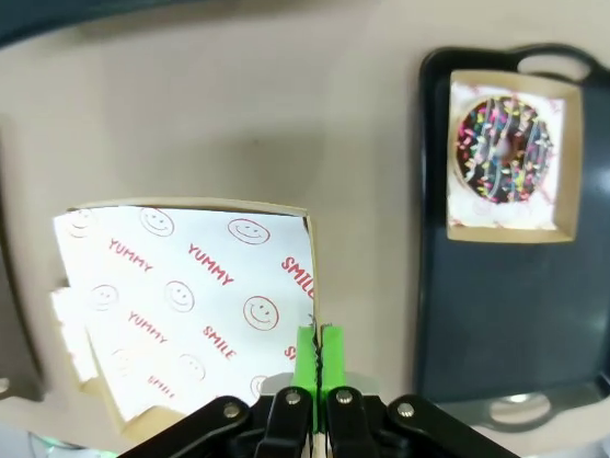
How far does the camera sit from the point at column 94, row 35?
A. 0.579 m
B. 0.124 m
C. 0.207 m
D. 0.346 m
D
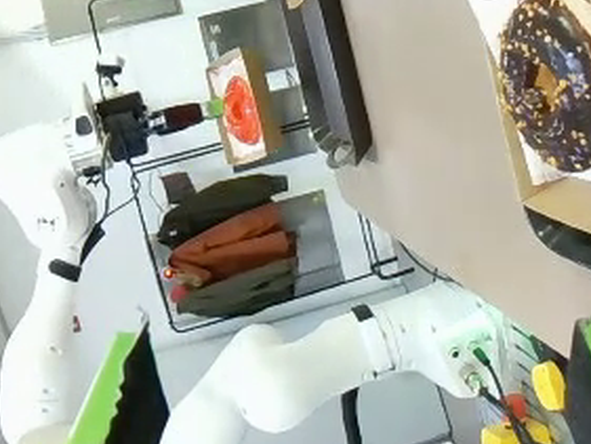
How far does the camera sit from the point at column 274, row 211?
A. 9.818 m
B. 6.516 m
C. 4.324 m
C
